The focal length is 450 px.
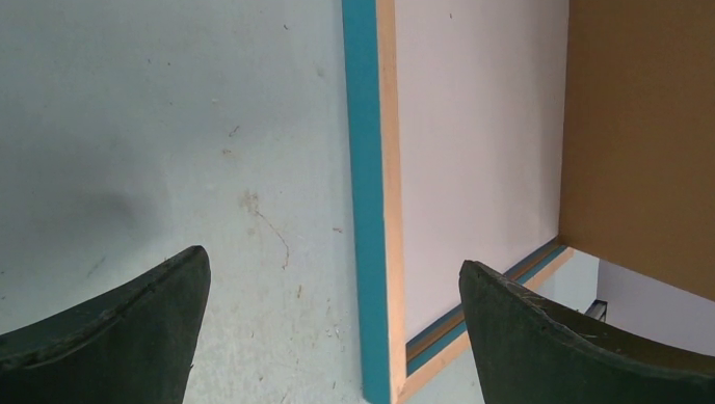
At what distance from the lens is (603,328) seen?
9.0 cm

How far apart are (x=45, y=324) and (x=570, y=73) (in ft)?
1.52

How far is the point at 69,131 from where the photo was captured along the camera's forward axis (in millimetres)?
131

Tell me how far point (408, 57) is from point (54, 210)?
194mm

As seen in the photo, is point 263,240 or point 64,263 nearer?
point 64,263

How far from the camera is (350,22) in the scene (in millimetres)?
217

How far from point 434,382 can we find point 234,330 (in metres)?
0.19

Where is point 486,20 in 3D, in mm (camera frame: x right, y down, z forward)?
(91, -128, 322)

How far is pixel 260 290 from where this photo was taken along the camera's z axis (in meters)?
0.19

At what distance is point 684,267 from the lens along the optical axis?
0.38 meters

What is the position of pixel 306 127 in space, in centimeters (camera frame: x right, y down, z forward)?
(-2.4, -3.4, 20.4)

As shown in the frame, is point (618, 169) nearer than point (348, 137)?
No

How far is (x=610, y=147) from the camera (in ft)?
1.35

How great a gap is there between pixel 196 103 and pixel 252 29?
40mm

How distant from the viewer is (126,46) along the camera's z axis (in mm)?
141

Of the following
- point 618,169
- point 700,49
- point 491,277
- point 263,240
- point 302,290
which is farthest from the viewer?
point 618,169

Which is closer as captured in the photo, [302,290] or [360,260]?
[302,290]

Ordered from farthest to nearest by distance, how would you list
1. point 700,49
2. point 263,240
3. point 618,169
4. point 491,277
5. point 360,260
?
point 618,169 > point 700,49 > point 360,260 > point 263,240 > point 491,277

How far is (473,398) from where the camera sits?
377mm

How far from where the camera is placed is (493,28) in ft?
1.08

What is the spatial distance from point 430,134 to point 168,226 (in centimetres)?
17.5

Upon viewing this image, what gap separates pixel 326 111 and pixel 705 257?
34.6 centimetres

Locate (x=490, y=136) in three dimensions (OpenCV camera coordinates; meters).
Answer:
(0.099, -0.049, 0.342)
